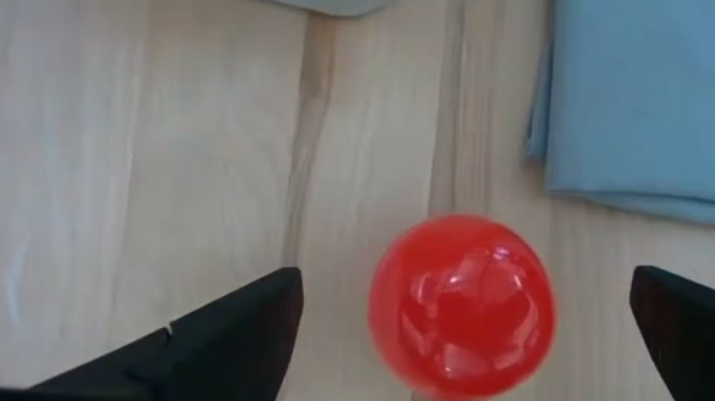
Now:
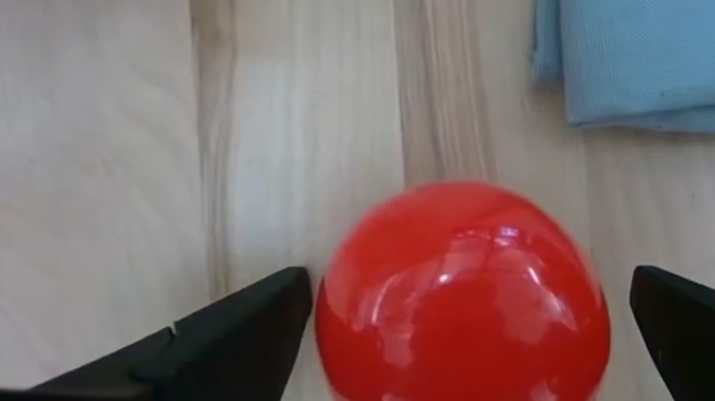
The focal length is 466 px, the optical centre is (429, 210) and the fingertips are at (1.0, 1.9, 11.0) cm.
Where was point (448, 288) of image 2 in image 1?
[460, 283]
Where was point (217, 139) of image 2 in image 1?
[304, 160]
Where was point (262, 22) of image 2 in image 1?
[350, 85]
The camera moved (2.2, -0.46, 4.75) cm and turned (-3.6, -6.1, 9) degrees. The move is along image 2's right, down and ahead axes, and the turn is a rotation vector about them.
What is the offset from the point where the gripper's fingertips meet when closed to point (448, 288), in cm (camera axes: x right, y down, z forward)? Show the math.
Match in image 1: (460, 283)
Lens distortion: small
Corrected for the turn = (460, 283) rotated by (3.6, 6.1, -9) degrees = (519, 244)
Disparity in x = 519 - 448 = 71 px
Pixels from centre = 519 - 429 = 90 px
Depth = (focal length * move right - pixels from centre * move ahead) / disparity = (466 * 2.2 - 90 * 4.75) / 71 = (1025.2 - 427.5) / 71 = 597.7 / 71 = 8.4 cm
Right of the camera = (x - centre x) * depth / focal length = (448 - 429) * 8.4 / 466 = 0.3 cm
Down from the camera = (y - centre y) * depth / focal length = (288 - 210) * 8.4 / 466 = 1.4 cm
From the fingertips = (right, down, depth) - fingertips = (0.3, 1.4, 8.4) - (1.0, 1.9, 11.0) = (-0.7, -0.5, -2.6) cm
Is that point where the fingertips would close? maybe
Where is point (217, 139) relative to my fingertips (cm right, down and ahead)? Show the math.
Match in image 1: (304, 160)
Lens distortion: small
Corrected for the turn = (304, 160) rotated by (3.6, 6.1, -9) degrees = (347, 148)
Disparity in x = 347 - 217 = 130 px
Pixels from centre = 347 - 429 = -82 px
Depth = (focal length * move right - pixels from centre * move ahead) / disparity = (466 * 2.2 - (-82) * 4.75) / 130 = (1025.2 - (-389.5)) / 130 = 1414.7 / 130 = 10.9 cm
Right of the camera = (x - centre x) * depth / focal length = (217 - 429) * 10.9 / 466 = -5.0 cm
Down from the camera = (y - centre y) * depth / focal length = (139 - 210) * 10.9 / 466 = -1.7 cm
From the fingertips = (right, down, depth) - fingertips = (-5.0, -1.7, 10.9) - (1.0, 1.9, 11.0) = (-6.0, -3.6, -0.1) cm
Is that point where the fingertips would close? no
